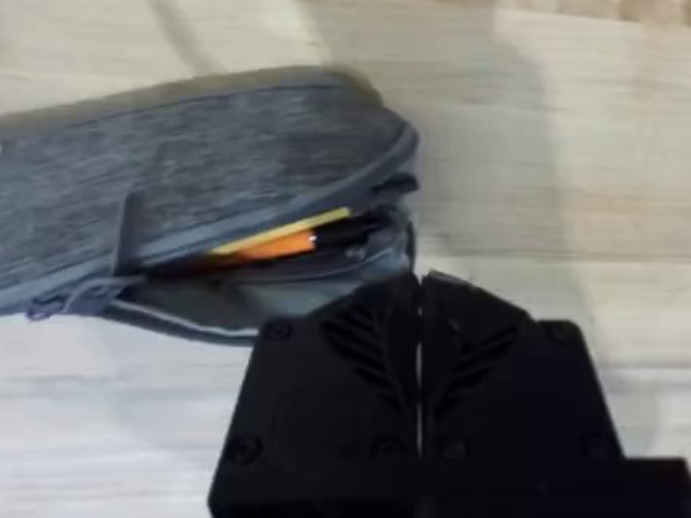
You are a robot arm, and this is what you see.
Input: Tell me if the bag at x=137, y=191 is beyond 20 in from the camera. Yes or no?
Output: no
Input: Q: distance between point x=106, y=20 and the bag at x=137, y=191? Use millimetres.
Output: That's roughly 93 mm.
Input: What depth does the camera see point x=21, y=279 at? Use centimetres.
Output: The camera is 22.4 cm from point x=21, y=279.
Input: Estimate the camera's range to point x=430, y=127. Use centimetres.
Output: About 29.5 cm from the camera.
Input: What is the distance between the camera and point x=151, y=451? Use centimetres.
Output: Roughly 41.6 cm.
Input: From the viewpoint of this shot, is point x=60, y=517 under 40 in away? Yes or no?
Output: yes
